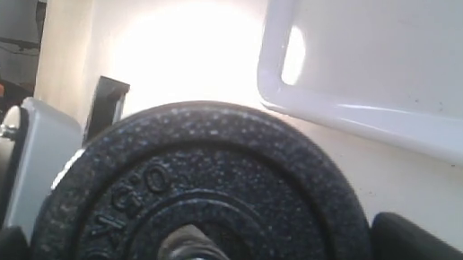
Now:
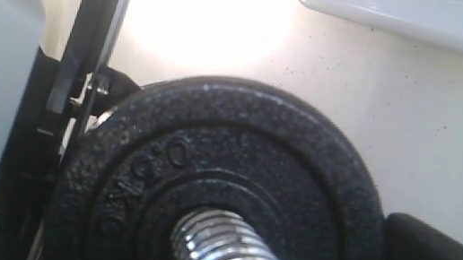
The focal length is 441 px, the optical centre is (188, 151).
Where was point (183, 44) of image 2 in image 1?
hidden
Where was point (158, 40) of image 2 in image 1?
hidden
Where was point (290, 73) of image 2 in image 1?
hidden
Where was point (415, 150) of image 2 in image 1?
hidden
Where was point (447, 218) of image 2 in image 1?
out of view
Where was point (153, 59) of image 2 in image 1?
hidden
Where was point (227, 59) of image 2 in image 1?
hidden
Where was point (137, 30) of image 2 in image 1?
hidden
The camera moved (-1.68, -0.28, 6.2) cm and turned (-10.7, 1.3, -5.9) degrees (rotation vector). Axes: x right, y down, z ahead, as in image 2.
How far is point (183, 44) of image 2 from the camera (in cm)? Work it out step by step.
Match in image 1: hidden, so can't triangulate
Depth ≈ 42.2 cm
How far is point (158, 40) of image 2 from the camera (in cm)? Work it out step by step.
Match in image 1: hidden, so can't triangulate
Depth ≈ 48.1 cm
